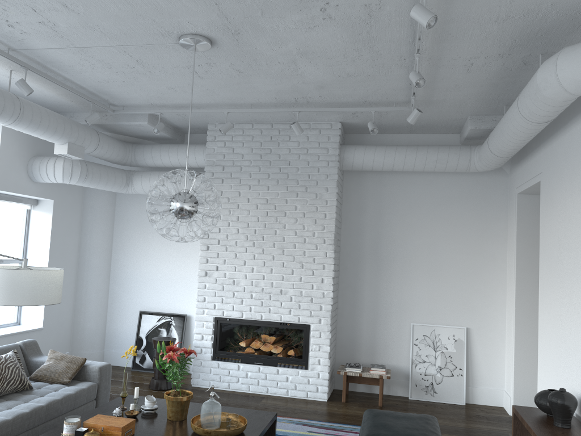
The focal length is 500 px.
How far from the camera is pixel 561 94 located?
3.13 m

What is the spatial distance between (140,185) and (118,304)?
1732mm

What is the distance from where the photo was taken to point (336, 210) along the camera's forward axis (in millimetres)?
5846

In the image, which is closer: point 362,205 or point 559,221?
point 559,221

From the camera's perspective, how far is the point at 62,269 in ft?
9.89

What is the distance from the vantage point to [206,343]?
6.02 meters

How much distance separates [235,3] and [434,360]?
4.61 m

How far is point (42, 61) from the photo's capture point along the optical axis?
14.6ft

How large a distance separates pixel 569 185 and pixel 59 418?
440 centimetres

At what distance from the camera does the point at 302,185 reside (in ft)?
19.6

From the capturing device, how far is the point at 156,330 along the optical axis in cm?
672

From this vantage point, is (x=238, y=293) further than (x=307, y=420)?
Yes

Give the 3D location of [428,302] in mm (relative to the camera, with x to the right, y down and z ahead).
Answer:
(1678, 1030, 6113)

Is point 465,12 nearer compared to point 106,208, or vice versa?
point 465,12

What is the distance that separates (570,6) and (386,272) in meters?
3.77

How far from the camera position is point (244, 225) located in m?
6.06

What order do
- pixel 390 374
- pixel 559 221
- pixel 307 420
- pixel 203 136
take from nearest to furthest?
1. pixel 559 221
2. pixel 307 420
3. pixel 390 374
4. pixel 203 136

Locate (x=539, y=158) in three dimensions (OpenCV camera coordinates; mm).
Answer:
(2353, -559, 4747)

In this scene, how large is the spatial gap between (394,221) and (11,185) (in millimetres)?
4472

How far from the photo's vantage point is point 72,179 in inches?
231

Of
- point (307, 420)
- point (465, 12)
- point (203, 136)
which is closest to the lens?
point (465, 12)

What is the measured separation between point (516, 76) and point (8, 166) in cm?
522

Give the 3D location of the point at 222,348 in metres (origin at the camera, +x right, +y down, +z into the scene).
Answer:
(-0.81, 1.55, 6.00)
